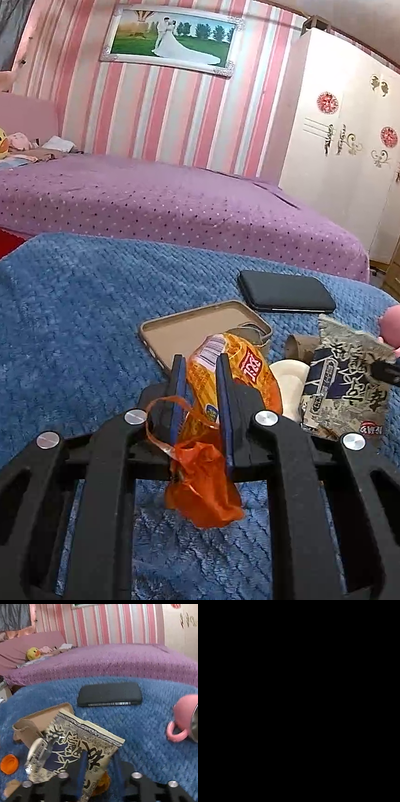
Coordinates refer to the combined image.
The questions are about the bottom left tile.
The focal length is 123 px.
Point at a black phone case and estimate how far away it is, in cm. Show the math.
Position in the image: (109, 694)
Opposite edges: (78, 695), (141, 693)
Size in the image = √((141 − 78)² + (695 − 693)²) = 63 px
Physical size ≈ 15.2 cm
Depth = focal length × physical size ÷ size in the image = 123 × 15.2 ÷ 63 = 29.7 cm
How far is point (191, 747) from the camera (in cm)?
15.4
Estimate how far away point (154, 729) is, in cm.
20.1
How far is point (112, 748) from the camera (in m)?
0.114
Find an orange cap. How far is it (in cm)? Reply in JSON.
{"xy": [8, 765], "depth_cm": 16.9}
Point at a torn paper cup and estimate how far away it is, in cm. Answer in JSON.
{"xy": [27, 733], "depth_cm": 17.3}
